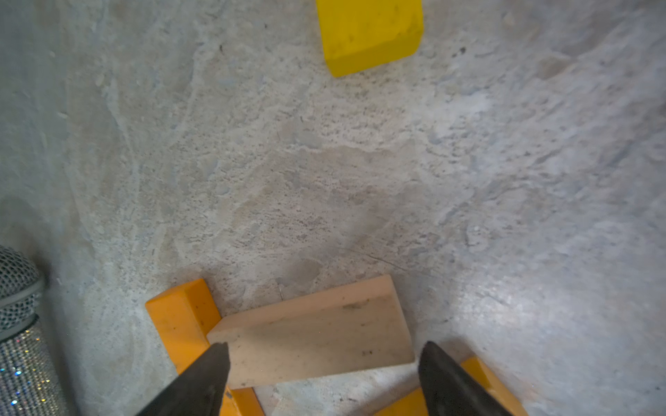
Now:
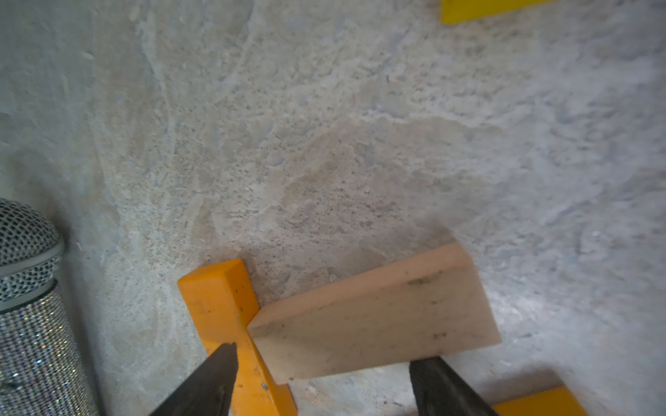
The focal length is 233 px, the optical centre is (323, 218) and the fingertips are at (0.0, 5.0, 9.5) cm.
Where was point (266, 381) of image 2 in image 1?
[229, 390]
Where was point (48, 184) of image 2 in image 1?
[29, 226]
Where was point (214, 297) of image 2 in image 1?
[177, 315]
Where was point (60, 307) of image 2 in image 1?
[40, 341]
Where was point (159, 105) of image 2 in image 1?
[124, 152]
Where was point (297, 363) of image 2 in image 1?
[248, 370]
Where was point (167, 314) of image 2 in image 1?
[141, 338]
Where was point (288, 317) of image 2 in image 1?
[243, 328]
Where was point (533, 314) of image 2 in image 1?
[445, 301]
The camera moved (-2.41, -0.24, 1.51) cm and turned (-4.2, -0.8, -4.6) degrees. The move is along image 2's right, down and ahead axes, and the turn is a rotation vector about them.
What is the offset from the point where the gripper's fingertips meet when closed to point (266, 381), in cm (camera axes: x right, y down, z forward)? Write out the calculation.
In image 1: (229, 390)
Lens distortion: small
Corrected for the turn = (229, 390) rotated by (4.2, 0.8, 4.6) degrees = (225, 357)
Disparity in x = 225 - 266 = -41 px
Pixels from centre = 225 - 323 = -98 px
Depth = (focal length · move right - pixels from centre · move ahead) / disparity = (233 · (-2.41) - (-98) · 1.51) / (-41) = (-561.53 - (-147.98)) / (-41) = -413.55 / (-41) = 10.1 cm
Right of the camera ≈ -2.5 cm
Down from the camera ≈ 6.6 cm
Offset = (right, down, depth) - fingertips = (-2.5, 6.6, 10.1) - (0.0, 5.0, 9.5) = (-2.5, 1.6, 0.6) cm
If I closed now, would that point be between the fingertips? maybe
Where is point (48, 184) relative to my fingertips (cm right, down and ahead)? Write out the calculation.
In image 1: (29, 226)
Lens distortion: small, but non-square pixels can throw off triangulation
Estimated depth ≈ 12.9 cm
Right of the camera = (x - centre x) · depth / focal length = (48 - 323) · 12.9 / 233 = -15.2 cm
Down from the camera = (y - centre y) · depth / focal length = (184 - 218) · 12.9 / 233 = -1.9 cm
Offset = (right, down, depth) - fingertips = (-15.2, -1.9, 12.9) - (0.0, 5.0, 9.5) = (-15.2, -6.9, 3.4) cm
If I closed now, would that point be between the fingertips? no
